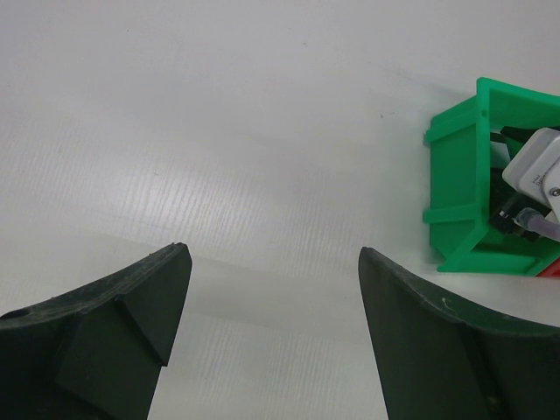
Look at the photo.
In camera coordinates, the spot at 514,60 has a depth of 17.0 inches.
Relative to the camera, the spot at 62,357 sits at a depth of 2.6 inches.
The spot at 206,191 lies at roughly 12.2 inches from the camera.
